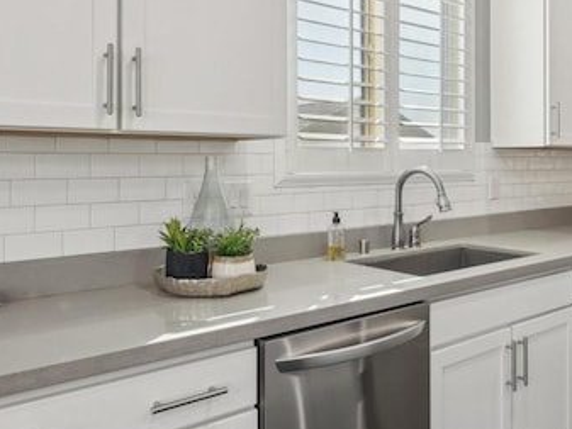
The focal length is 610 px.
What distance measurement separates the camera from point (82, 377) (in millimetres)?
1292

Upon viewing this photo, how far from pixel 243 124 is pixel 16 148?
2.09 feet

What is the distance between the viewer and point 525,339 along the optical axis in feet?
7.46

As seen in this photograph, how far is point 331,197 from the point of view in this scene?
2515mm

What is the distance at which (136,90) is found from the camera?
1608mm

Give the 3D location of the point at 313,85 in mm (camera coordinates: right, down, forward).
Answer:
(111, -515, 2396)

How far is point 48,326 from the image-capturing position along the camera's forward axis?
5.00 ft

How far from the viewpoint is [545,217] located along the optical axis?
3485 mm

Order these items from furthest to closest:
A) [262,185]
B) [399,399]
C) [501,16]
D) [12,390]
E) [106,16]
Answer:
1. [501,16]
2. [262,185]
3. [399,399]
4. [106,16]
5. [12,390]

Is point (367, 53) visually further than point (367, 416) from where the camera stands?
Yes

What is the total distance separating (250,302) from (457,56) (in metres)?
1.86

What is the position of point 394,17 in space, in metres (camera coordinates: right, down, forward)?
(0.49, -0.88, 2.64)

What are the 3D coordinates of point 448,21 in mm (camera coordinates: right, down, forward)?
(805, -955, 2893)

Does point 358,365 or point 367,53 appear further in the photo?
point 367,53

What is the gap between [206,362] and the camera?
4.85 ft

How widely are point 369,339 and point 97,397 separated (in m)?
0.76

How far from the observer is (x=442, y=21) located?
9.40 feet

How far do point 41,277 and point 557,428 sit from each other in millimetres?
2022

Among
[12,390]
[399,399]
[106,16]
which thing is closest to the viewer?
[12,390]

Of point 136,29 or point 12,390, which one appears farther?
point 136,29

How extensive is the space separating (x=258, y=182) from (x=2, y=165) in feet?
2.85

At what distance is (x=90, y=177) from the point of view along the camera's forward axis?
191 centimetres

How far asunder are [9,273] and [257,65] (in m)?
0.91
